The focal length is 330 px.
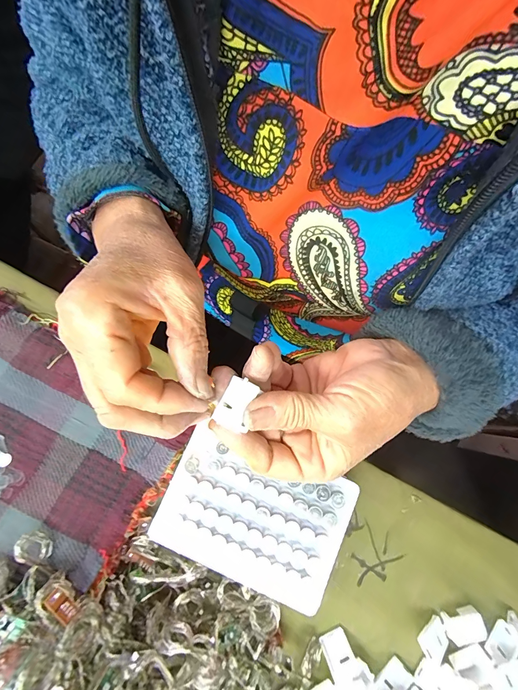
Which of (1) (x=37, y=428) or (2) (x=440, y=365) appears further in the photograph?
(1) (x=37, y=428)

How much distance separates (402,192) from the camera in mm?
190

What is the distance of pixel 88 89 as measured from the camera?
24.5 cm

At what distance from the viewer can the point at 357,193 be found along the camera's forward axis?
0.668 feet

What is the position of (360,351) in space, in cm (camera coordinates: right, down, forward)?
(6.5, 0.4, 21.2)

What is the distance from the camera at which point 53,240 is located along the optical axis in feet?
3.447

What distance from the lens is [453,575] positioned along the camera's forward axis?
0.261m

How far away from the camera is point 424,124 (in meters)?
0.164

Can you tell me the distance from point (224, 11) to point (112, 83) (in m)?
0.077

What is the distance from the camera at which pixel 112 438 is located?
266 mm

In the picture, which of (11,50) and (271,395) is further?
(11,50)

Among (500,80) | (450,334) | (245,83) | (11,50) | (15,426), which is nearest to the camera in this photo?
(500,80)

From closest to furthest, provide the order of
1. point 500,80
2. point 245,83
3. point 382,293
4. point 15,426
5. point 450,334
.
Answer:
point 500,80
point 245,83
point 450,334
point 382,293
point 15,426

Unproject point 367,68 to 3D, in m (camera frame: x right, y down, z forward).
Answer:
(0.049, -0.124, 0.150)

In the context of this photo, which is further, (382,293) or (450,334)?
(382,293)

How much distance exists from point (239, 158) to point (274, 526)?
0.250m

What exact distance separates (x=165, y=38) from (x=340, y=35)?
0.075m

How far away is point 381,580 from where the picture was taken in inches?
10.33

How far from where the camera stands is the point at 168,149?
206 mm

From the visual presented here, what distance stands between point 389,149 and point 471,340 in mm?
120

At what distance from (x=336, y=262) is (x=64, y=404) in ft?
0.797

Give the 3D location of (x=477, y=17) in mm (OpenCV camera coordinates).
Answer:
(80, -119, 122)

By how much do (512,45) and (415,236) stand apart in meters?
0.091
